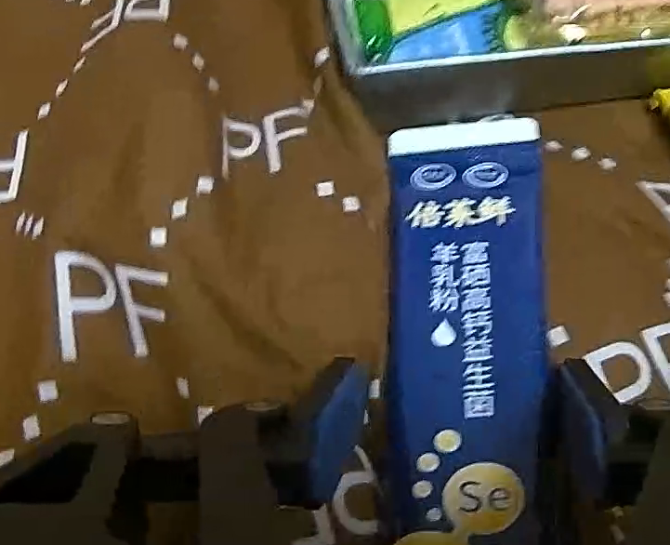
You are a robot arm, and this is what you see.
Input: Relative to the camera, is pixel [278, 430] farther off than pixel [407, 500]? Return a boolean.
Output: False
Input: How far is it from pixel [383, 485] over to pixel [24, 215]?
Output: Approximately 10.9 centimetres
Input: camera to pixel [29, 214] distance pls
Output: Approximately 16.4 centimetres
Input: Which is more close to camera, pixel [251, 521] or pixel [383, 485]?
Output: Pixel [251, 521]
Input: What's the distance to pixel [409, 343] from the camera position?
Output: Approximately 15.6 centimetres
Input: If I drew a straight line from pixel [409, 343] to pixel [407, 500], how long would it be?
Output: Approximately 3.6 centimetres
